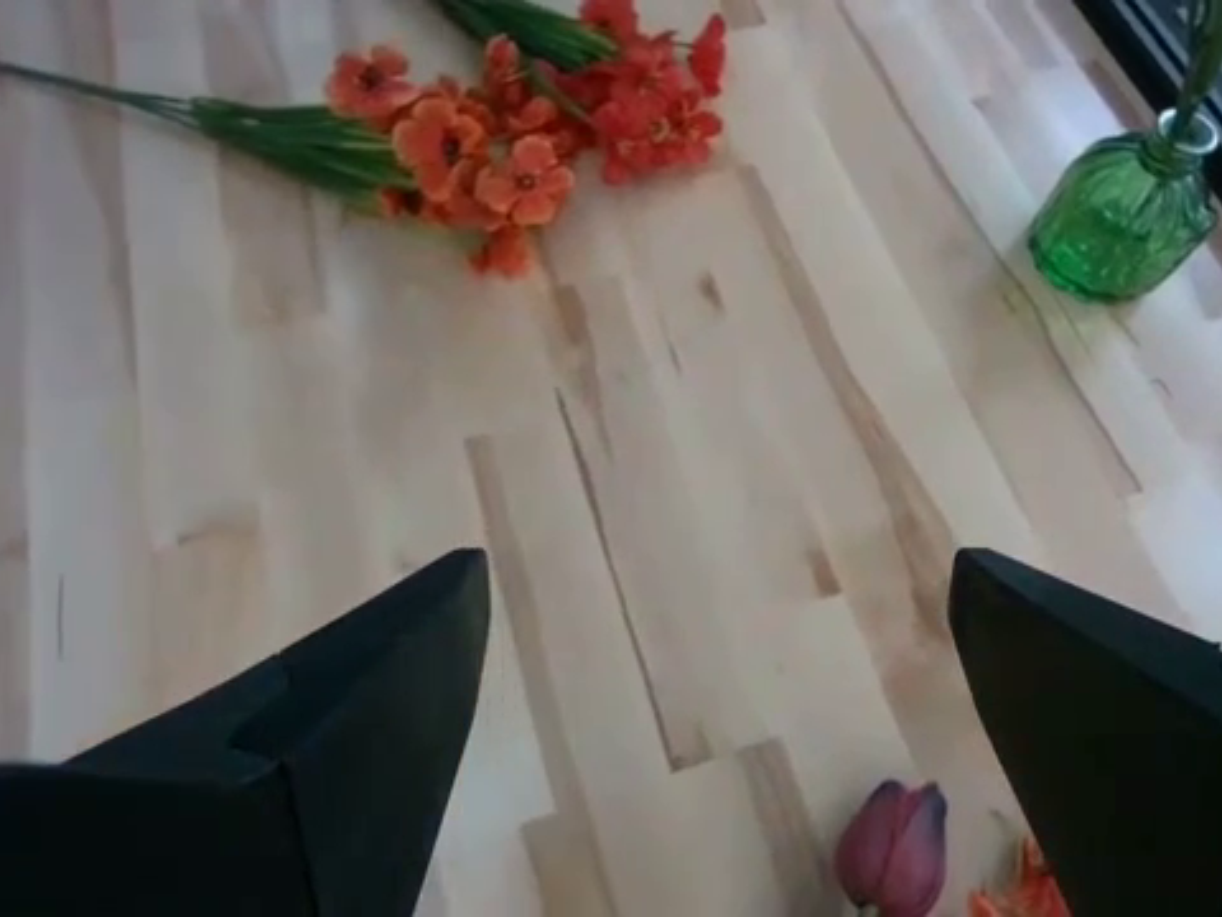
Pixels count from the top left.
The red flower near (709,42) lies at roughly 42 centimetres from the camera.
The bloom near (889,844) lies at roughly 27 centimetres from the camera.
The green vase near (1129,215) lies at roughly 36 centimetres from the camera.
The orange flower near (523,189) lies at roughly 36 centimetres from the camera.
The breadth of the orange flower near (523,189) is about 4 centimetres.
